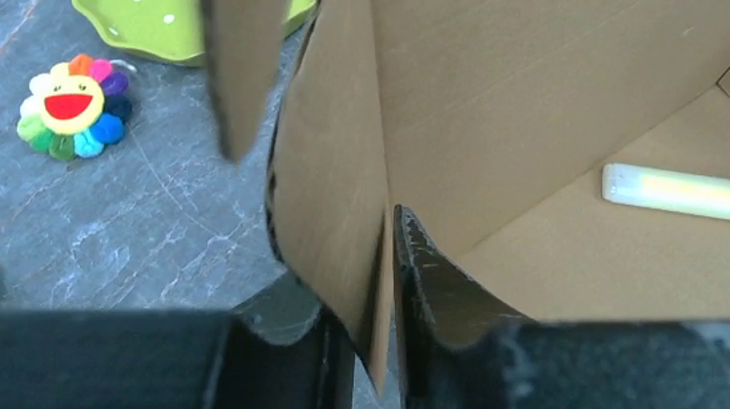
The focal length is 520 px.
Quick one: is the flower toy at (77, 110) under 3 cm wide?
[a] No [b] Yes
a
Looking at this photo, what's the depth of the flower toy at (77, 110)?
[a] 61 cm [b] 115 cm [c] 32 cm [d] 217 cm
c
